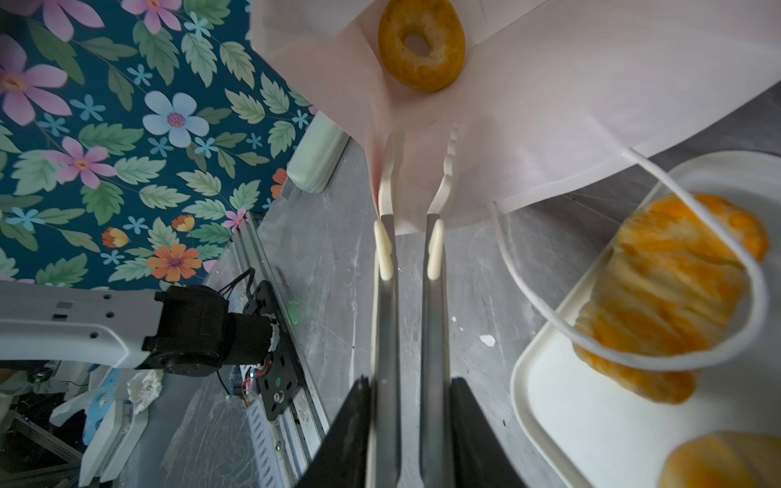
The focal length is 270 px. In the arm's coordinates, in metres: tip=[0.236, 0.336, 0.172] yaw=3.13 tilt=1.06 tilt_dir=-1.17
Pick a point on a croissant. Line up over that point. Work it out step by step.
Croissant: at (671, 285)
Where the gripper would land: (405, 391)
Error right in the image ≈ 0.095 m
Error up in the image ≈ 0.044 m
Image right, in the arm's axes = (cos(yaw), sin(yaw)) = (cos(3.13), sin(3.13)) = (-1.000, 0.012)
Image up, in the arm's axes = (-sin(yaw), cos(yaw)) = (-0.012, -1.000)
Move = error right × image right + error up × image up = 0.095 × (-1.000, 0.012) + 0.044 × (-0.012, -1.000) = (-0.096, -0.043) m
New position = tip + move = (0.236, 0.336) + (-0.096, -0.043) = (0.140, 0.293) m
Distance to move = √((-0.096)² + (-0.043)²) = 0.105 m
Lined up before moving (within 0.02 m)? 0.105 ≥ 0.02, so no
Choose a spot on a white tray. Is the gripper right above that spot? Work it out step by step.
White tray: at (606, 436)
Where the gripper would land: (405, 391)
Error right in the image ≈ 0.044 m
Error up in the image ≈ -0.027 m
Image right, in the arm's axes = (cos(yaw), sin(yaw)) = (cos(3.13), sin(3.13)) = (-1.000, 0.012)
Image up, in the arm's axes = (-sin(yaw), cos(yaw)) = (-0.012, -1.000)
Move = error right × image right + error up × image up = 0.044 × (-1.000, 0.012) + (-0.027) × (-0.012, -1.000) = (-0.044, 0.028) m
New position = tip + move = (0.236, 0.336) + (-0.044, 0.028) = (0.192, 0.364) m
Distance to move = √((-0.044)² + 0.028²) = 0.052 m
Lined up (within 0.02 m)? 0.052 ≥ 0.02, so no
